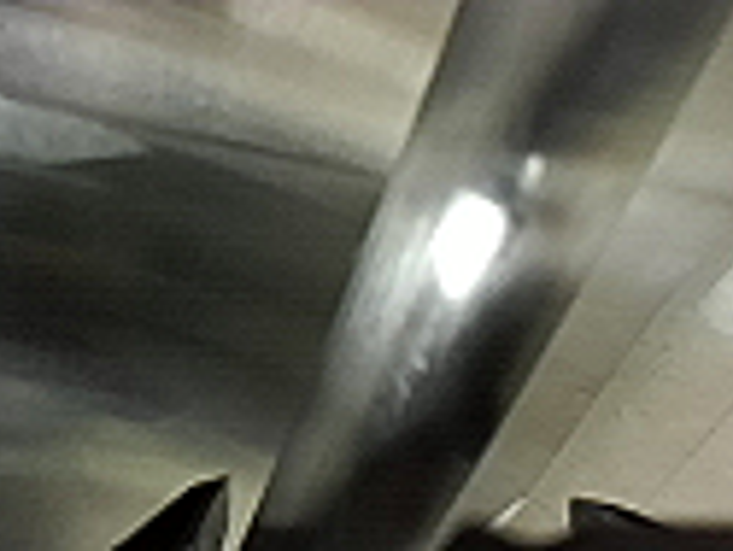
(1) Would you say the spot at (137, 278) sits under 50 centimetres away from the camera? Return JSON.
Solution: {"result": true}
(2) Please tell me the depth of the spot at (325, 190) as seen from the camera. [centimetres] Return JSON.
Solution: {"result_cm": 23.3}
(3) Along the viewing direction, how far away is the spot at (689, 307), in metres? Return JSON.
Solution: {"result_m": 0.751}
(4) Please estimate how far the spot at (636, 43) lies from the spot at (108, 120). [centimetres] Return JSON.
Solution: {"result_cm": 15.4}
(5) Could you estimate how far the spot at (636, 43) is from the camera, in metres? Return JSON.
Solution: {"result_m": 0.096}
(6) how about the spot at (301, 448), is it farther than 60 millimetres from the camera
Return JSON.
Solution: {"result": true}
